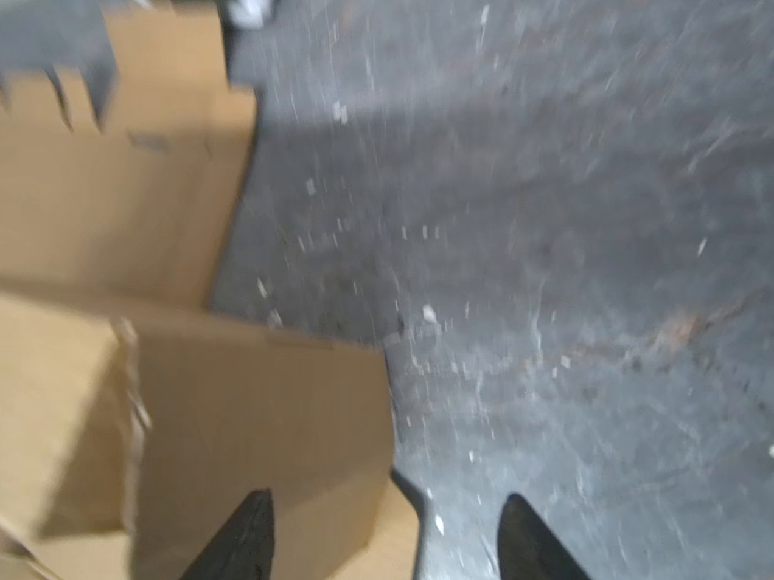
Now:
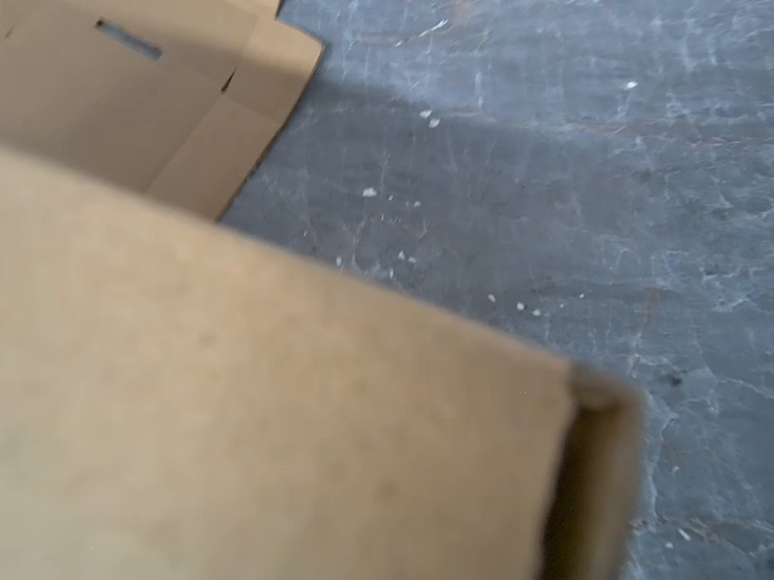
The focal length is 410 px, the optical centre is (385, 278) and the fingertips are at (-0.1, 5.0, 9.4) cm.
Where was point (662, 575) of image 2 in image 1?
[552, 395]
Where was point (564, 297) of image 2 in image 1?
[456, 214]
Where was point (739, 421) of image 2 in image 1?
[601, 264]
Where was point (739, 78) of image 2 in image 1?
out of view
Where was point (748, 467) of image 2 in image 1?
[611, 298]
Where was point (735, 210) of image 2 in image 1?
[584, 88]
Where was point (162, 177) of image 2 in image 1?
[187, 230]
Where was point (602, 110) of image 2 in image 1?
[464, 49]
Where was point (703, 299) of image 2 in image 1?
[563, 175]
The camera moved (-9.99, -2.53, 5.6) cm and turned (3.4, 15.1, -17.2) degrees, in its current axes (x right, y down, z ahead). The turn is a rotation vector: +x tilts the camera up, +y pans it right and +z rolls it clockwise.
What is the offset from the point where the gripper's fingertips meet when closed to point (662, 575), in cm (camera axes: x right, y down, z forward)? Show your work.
Match in image 1: (552, 395)
Lens distortion: small
With the camera's turn undone = (552, 395) rotated by (-3.4, -15.1, 17.2) degrees = (396, 441)
Shift in x = 396 − 662 = -266 px
Pixels from centre = 396 − 385 = 11 px
Depth = (focal length × move right − pixels from centre × move ahead) ÷ shift = (410 × (-9.99) − 11 × 5.6) ÷ (-266) = (-4095.9 − 61.6) ÷ (-266) = -4157.5 ÷ (-266) = 15.6 cm
Right of the camera ≈ 10.6 cm
Down from the camera ≈ 10.6 cm
From the fingertips = (right, down, depth) − fingertips = (10.6, 10.6, 15.6) − (-0.1, 5.0, 9.4) = (10.7, 5.6, 6.2) cm
Between the fingers? no
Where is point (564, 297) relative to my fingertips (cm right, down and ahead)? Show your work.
Match in image 1: (456, 214)
Lens distortion: small
With the camera's turn undone = (456, 214) rotated by (-3.4, -15.1, 17.2) degrees = (360, 247)
Shift in x = 360 − 564 = -204 px
Pixels from centre = 360 − 385 = -25 px
Depth = (focal length × move right − pixels from centre × move ahead) ÷ shift = (410 × (-9.99) − (-25) × 5.6) ÷ (-204) = (-4095.9 − (-140)) ÷ (-204) = -3955.9 ÷ (-204) = 19.4 cm
Right of the camera = (x − centre x) × depth ÷ focal length = (564 − 385) × 19.4 ÷ 410 = 8.5 cm
Down from the camera = (y − centre y) × depth ÷ focal length = (297 − 278) × 19.4 ÷ 410 = 0.9 cm
From the fingertips = (right, down, depth) − fingertips = (8.5, 0.9, 19.4) − (-0.1, 5.0, 9.4) = (8.6, -4.1, 10.0) cm
Between the fingers? no
